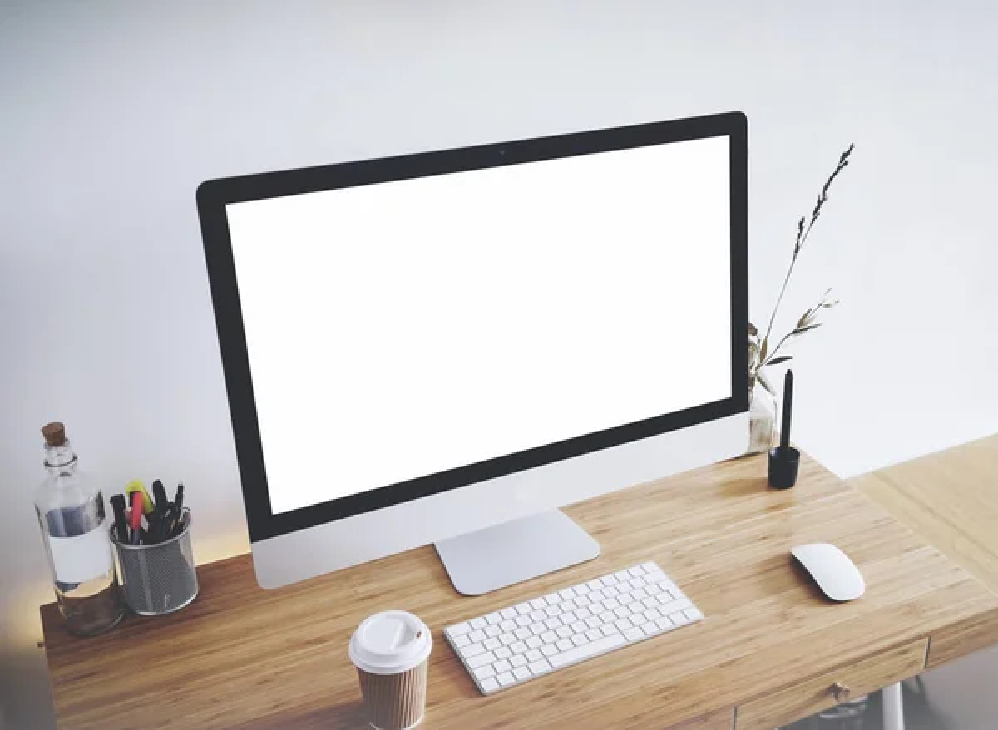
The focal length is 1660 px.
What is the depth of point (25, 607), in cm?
207.0
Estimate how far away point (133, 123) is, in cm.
194.5
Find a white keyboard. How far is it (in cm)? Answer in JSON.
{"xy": [571, 626], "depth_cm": 189.5}
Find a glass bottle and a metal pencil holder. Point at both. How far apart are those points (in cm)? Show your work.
Glass bottle: pixel (77, 539), depth ≈ 193.5 cm
Metal pencil holder: pixel (158, 574), depth ≈ 195.2 cm
Difference in the image plane ≈ 10.1 cm
Depth difference = 195.2 - 193.5 = 1.7 cm
Total distance = sqrt(difference in the image plane^2 + depth difference^2) = sqrt(10.1^2 + 1.7^2) = 10.2 cm
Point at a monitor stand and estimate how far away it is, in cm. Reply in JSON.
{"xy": [514, 552], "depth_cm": 203.3}
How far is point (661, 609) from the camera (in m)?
1.92
